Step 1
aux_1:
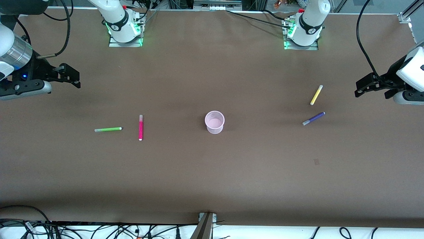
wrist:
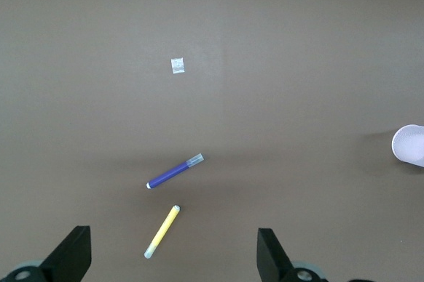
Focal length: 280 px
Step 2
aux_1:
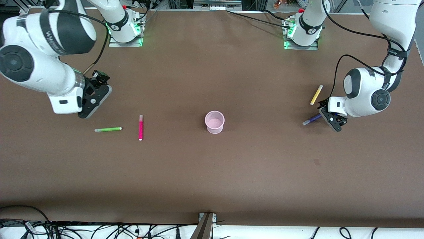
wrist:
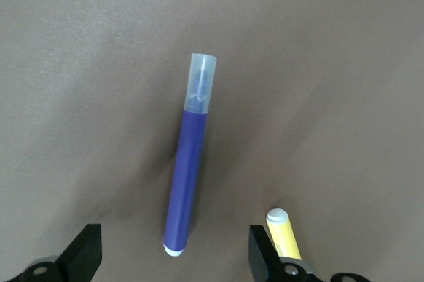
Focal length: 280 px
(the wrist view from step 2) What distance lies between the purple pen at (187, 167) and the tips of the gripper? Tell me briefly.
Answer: Roughly 1.6 inches.
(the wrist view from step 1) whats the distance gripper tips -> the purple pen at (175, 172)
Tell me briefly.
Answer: Approximately 16.9 inches.
